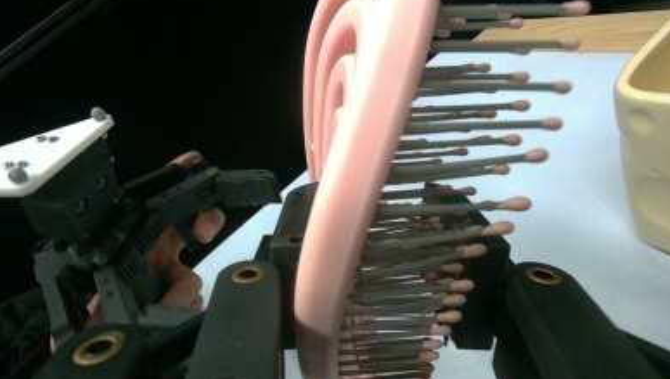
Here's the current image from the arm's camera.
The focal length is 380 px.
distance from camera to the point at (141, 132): 966 millimeters
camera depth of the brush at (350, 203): 58 millimeters
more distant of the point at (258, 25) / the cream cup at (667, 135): the point at (258, 25)
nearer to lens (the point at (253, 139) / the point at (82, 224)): the point at (82, 224)
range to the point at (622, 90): 163 millimeters
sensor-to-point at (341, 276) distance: 62 millimeters
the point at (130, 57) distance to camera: 896 millimeters
